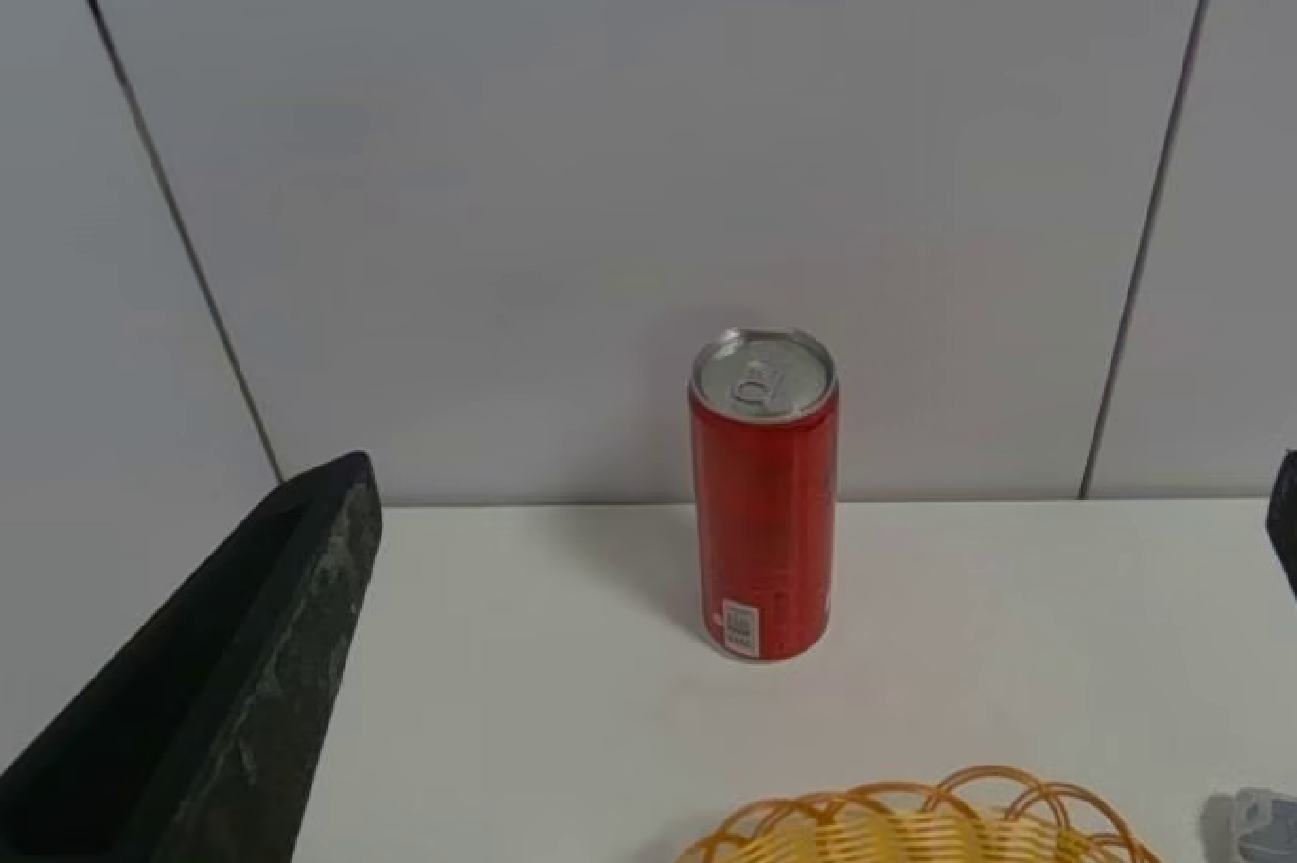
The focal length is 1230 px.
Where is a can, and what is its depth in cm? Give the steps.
Pixel: (763, 371)
Opposite edges: (695, 494), (834, 494)
Span in the image = 834 - 695 = 139 px
Physical span ≈ 5.3 cm
Distance = focal length × physical span / span in the image = 1230 × 5.3 / 139 = 46.9 cm
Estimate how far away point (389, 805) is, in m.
0.50
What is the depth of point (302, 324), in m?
0.55
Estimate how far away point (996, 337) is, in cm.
54.0
